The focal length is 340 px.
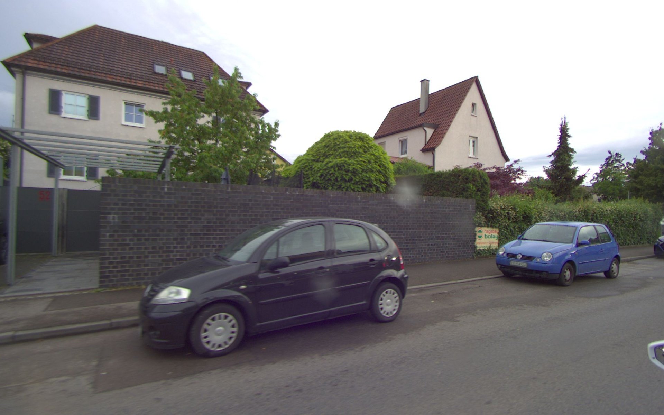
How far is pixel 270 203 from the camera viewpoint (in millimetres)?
7789

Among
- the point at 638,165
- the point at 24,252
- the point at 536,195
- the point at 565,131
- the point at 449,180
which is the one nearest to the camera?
the point at 24,252

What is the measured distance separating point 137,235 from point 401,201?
6668 mm

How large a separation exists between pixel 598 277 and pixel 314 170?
7991mm

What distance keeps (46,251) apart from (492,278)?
1197 cm

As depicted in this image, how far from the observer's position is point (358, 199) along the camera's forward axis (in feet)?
29.9

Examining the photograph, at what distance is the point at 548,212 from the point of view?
13875 mm

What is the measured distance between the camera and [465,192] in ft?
37.9

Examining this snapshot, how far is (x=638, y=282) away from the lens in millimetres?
8133

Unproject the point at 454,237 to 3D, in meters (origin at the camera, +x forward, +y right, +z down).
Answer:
(11.00, 3.88, 0.85)

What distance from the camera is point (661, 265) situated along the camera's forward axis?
10.8 m

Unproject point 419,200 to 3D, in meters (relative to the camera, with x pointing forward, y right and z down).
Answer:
(10.21, 2.55, -0.29)

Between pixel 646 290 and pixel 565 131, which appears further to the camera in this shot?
pixel 565 131

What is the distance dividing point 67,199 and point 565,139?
74.5 ft

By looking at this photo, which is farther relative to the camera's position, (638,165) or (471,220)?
(638,165)

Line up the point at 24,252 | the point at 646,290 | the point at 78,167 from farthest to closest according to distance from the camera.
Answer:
the point at 78,167, the point at 24,252, the point at 646,290

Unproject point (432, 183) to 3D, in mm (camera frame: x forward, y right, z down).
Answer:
(12710, 3650, -936)

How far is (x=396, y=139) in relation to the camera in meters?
25.0

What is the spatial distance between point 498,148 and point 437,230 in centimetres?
1821

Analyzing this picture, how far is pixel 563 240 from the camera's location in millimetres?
8234

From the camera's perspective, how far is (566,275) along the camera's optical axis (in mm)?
8079

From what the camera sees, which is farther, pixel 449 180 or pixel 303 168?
pixel 449 180

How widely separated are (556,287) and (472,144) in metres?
18.7
